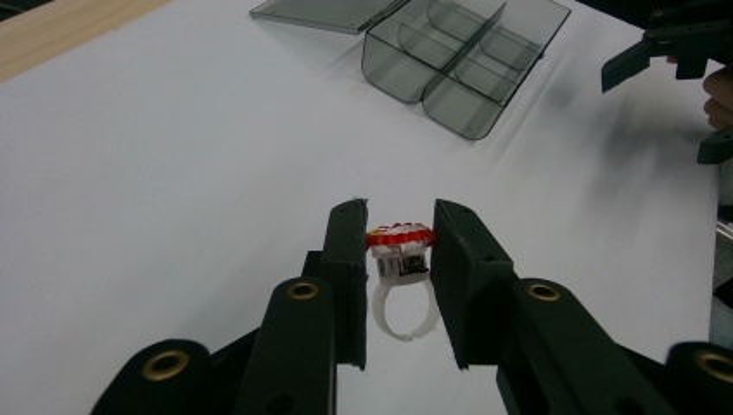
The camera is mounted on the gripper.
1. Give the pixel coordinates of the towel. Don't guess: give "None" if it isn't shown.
None
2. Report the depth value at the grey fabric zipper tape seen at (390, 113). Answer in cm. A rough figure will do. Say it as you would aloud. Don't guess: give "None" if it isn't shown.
None
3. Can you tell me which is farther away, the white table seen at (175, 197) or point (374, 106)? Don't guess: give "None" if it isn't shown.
Point (374, 106).
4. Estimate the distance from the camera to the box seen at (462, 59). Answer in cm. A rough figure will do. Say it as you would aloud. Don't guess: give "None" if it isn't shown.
Thirty-five centimetres.
